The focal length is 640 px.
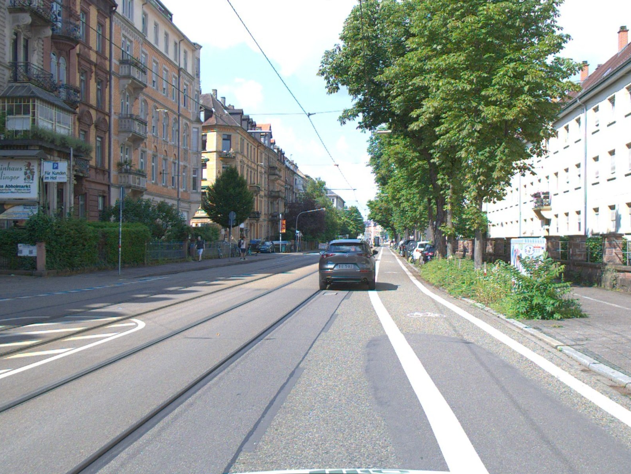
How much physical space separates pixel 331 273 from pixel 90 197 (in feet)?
90.4

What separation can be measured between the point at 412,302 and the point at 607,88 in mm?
27161

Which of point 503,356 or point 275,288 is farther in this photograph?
point 275,288

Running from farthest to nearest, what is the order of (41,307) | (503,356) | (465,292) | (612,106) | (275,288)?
(612,106) > (275,288) > (465,292) > (41,307) > (503,356)

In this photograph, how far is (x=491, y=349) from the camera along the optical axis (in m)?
9.10

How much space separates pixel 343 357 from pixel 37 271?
65.1 ft

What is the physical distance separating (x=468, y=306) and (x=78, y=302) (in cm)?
942

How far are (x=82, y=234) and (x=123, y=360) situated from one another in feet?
68.2

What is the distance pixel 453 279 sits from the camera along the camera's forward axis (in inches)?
793

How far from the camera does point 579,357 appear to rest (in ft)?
28.8

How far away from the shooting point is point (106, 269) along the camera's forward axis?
30.3 metres

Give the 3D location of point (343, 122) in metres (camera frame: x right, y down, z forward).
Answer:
(1.45, -5.64, 32.86)

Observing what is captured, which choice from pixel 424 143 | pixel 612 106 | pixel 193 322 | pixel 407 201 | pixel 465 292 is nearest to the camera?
pixel 193 322

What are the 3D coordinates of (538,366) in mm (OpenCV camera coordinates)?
(2828, 1557, 8033)

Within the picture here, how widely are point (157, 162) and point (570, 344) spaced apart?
4823 cm

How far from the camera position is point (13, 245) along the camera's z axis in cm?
2479

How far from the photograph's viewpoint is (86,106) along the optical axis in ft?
135

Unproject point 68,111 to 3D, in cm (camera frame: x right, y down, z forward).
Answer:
(-1330, -644, 3449)

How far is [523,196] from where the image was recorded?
59128mm

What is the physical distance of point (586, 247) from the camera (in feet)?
90.4

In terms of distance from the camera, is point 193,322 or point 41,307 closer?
point 193,322

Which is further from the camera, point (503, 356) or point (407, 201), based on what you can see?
point (407, 201)

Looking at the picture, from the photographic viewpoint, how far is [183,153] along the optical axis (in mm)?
60318
